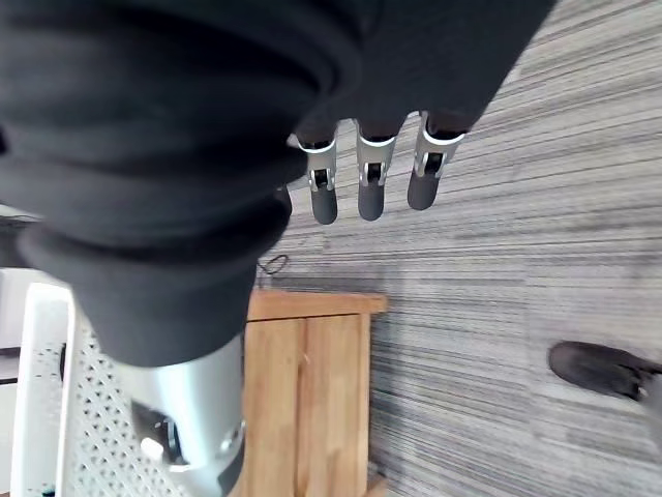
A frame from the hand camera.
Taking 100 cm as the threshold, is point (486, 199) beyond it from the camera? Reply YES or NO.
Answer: NO
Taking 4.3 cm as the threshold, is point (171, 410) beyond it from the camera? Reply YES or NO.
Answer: YES
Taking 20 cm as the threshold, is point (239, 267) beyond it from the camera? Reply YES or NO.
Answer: NO
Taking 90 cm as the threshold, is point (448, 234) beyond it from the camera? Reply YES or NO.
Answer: NO
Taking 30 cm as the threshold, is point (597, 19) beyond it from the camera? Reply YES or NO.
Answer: YES
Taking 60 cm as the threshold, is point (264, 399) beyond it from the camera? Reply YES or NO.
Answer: NO
